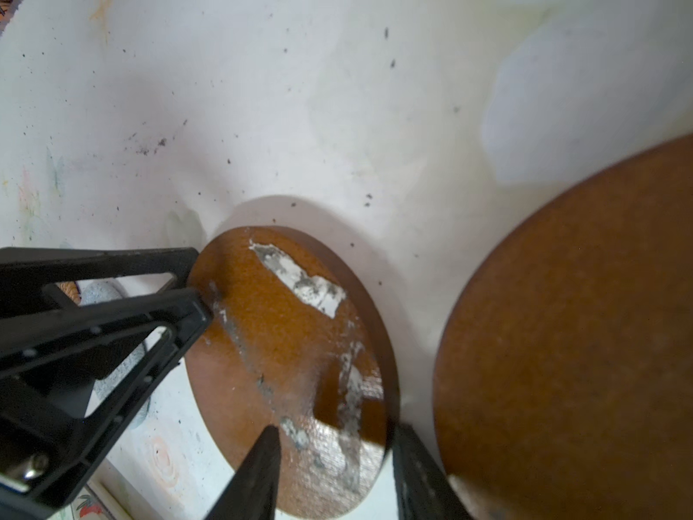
Prompt: Is point <464, 264> nearer the camera than point <243, 131>, or is it the reverse? Return JSON.
Response: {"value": "point <464, 264>"}

Prompt: Is point <452, 113> nearer the camera than point <38, 90>, or is it the reverse? Return JSON.
Response: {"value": "point <452, 113>"}

Prompt: Can you tell how far point <364, 105> is from the camera, in mm? Return JSON.
Response: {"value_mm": 90}

